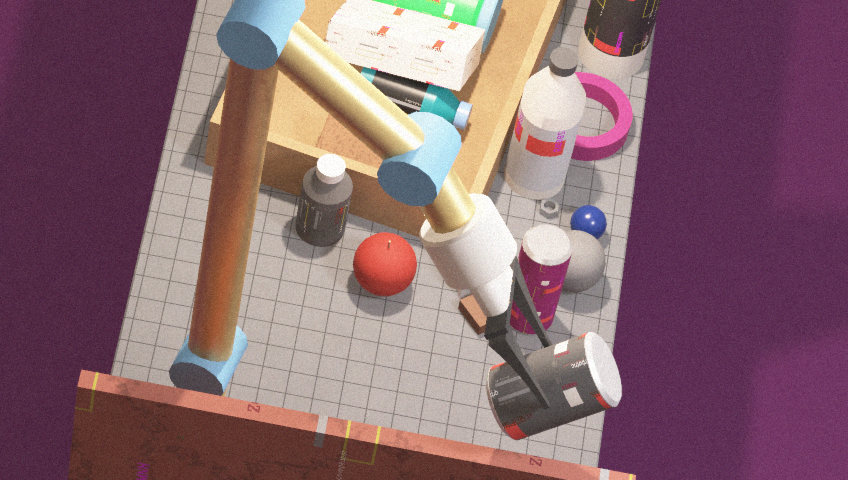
From the camera, how far is the box at <405, 42>? Answer in m. Digits only. -> 4.00
Estimate how far from the lens the ball at <589, 220> is. Answer in m. Digits only. -> 3.98
Quick one: depth of the can at <542, 273>? Answer in m. Digits only. -> 3.83
Tell me if pixel <27, 409> is beyond 7 meters from the camera. Reply YES or NO. -> NO.
Estimate the distance between the camera and the nut at <549, 204>. Answer in m. Digits only. -> 4.03
